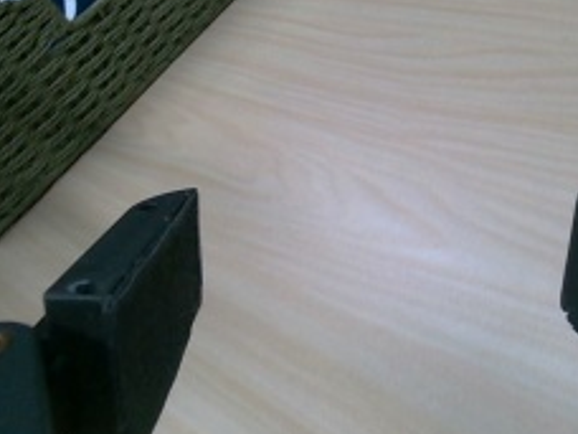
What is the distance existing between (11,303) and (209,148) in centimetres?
15.5

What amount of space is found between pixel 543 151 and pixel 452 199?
5.3cm

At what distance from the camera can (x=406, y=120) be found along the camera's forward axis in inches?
12.46

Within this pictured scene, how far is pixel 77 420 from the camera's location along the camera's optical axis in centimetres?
7.3

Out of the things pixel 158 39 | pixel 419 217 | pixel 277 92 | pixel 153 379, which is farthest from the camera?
pixel 158 39

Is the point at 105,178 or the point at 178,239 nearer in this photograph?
the point at 178,239

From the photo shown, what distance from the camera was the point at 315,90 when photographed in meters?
0.361

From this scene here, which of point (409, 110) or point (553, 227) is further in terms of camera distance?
point (409, 110)

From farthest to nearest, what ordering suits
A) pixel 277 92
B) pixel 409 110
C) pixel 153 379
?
pixel 277 92
pixel 409 110
pixel 153 379

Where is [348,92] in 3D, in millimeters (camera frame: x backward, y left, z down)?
(-349, -39, -80)

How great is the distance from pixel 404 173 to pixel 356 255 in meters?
0.054

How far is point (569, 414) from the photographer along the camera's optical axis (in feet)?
0.678

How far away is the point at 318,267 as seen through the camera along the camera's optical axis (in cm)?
28.6

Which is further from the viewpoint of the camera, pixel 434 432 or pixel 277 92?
pixel 277 92

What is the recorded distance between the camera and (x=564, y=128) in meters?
0.274

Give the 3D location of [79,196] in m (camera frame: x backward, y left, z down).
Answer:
(-0.391, 0.144, -0.015)

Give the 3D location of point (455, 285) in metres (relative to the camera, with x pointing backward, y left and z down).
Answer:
(-0.252, -0.077, 0.031)

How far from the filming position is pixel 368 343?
25.3 cm

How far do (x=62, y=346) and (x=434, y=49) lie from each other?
321 millimetres

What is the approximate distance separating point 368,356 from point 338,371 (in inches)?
0.61

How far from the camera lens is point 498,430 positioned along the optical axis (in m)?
0.214

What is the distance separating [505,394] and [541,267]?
5.9cm

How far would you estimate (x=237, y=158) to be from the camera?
35.3cm
